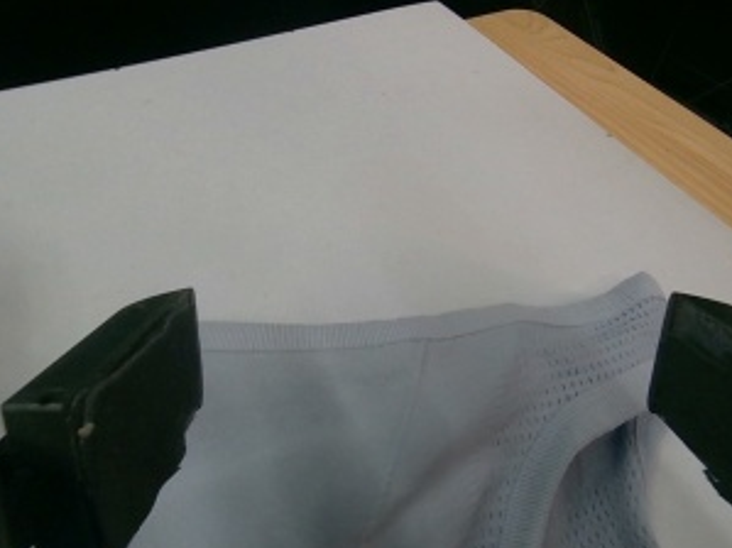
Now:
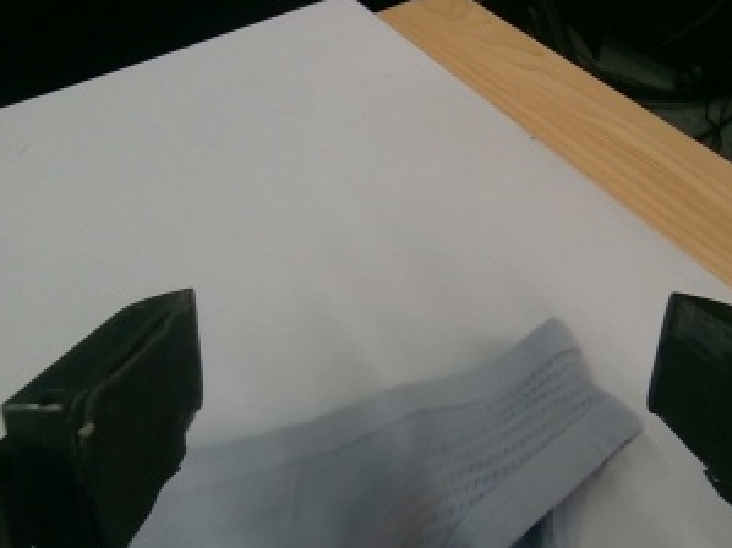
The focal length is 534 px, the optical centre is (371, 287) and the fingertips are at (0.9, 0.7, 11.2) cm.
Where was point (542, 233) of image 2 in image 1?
[618, 213]
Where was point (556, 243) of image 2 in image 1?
[632, 222]
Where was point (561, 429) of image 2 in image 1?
[650, 355]
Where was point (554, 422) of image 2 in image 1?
[643, 349]
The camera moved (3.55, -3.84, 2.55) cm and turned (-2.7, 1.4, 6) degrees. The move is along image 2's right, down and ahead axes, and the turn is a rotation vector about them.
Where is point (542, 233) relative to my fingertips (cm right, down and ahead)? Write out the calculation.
Match in image 1: (618, 213)
Lens distortion: small
Corrected for the turn = (618, 213) rotated by (2.7, -1.4, -6) degrees = (594, 163)
Disparity in y = 163 − 233 = -70 px
Pixels from centre = 163 − 287 = -124 px
Depth = (focal length × move down − pixels from centre × move ahead) / disparity = (534 × (-3.84) − (-124) × 2.55) / (-70) = (-2050.56 − (-316.2)) / (-70) = -1734.36 / (-70) = 24.8 cm
Right of the camera = (x − centre x) × depth / focal length = (542 − 371) × 24.8 / 534 = 7.9 cm
Down from the camera = (y − centre y) × depth / focal length = (233 − 287) × 24.8 / 534 = -2.5 cm
Offset = (right, down, depth) − fingertips = (7.9, -2.5, 24.8) − (0.9, 0.7, 11.2) = (7.0, -3.2, 13.6) cm
Would closing now pinch that exact spot? no
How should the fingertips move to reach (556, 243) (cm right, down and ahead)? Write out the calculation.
Match in image 1: (632, 222)
Lens distortion: small
Corrected for the turn = (632, 222) rotated by (2.7, -1.4, -6) degrees = (609, 171)
Disparity in y = 171 − 243 = -72 px
Pixels from centre = 171 − 287 = -116 px
Depth = (focal length × move down − pixels from centre × move ahead) / disparity = (534 × (-3.84) − (-116) × 2.55) / (-72) = (-2050.56 − (-295.8)) / (-72) = -1754.76 / (-72) = 24.4 cm
Right of the camera = (x − centre x) × depth / focal length = (556 − 371) × 24.4 / 534 = 8.5 cm
Down from the camera = (y − centre y) × depth / focal length = (243 − 287) × 24.4 / 534 = -2.0 cm
Offset = (right, down, depth) − fingertips = (8.5, -2.0, 24.4) − (0.9, 0.7, 11.2) = (7.6, -2.7, 13.2) cm
Would closing now pinch that exact spot? no
